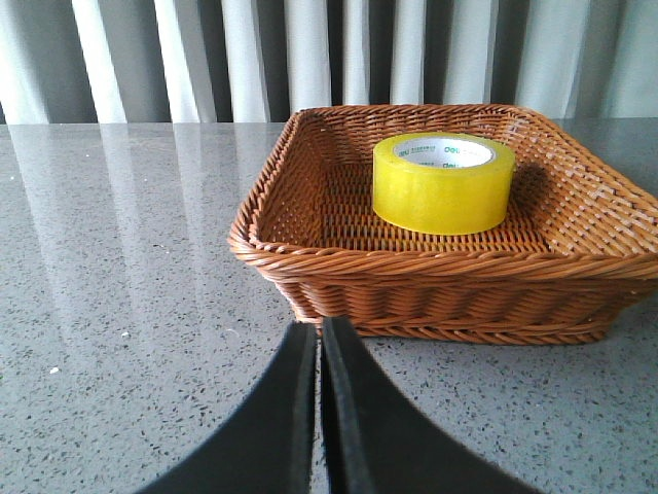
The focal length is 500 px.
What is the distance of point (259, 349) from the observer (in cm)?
29.4

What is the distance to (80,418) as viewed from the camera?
0.250 metres

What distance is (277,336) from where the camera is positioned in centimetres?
30.4

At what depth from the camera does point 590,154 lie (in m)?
0.379

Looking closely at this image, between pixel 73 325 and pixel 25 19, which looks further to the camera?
pixel 25 19

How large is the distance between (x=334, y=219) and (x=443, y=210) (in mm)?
91

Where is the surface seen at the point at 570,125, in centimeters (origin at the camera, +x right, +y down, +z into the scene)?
(33.9, -14.0, 71.5)

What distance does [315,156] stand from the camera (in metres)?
0.507

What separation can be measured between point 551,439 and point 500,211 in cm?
21.0

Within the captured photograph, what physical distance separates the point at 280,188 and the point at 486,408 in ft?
0.622

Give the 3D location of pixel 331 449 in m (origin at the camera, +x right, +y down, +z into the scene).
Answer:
(0.000, 0.039, 0.088)

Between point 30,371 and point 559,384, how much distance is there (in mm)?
286

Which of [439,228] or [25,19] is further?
[25,19]

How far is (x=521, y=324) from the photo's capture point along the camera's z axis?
0.281 metres

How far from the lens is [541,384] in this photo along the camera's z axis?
0.858 feet

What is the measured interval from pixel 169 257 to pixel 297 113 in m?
0.208

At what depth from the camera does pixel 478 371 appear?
10.71 inches

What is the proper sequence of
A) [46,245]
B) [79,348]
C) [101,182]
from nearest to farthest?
[79,348] → [46,245] → [101,182]

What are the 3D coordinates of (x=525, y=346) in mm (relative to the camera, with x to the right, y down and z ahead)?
(112, 69, 288)

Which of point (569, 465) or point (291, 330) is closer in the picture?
point (291, 330)

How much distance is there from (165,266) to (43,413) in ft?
0.475

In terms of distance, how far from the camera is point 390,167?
396 mm

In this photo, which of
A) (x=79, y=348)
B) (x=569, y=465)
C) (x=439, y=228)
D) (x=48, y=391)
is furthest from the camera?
(x=439, y=228)
